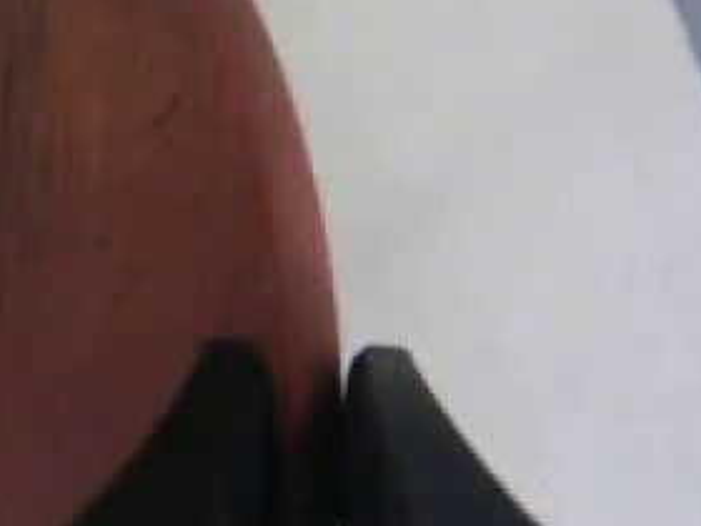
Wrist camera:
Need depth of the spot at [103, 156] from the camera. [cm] 13.9 centimeters.
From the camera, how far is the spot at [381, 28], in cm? 42.1 centimeters.
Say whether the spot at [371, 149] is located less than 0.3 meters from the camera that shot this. No.
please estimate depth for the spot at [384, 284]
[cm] 45.1 centimeters.
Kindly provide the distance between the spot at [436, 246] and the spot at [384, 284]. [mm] 27 millimeters.
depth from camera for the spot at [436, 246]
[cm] 46.3 centimeters.
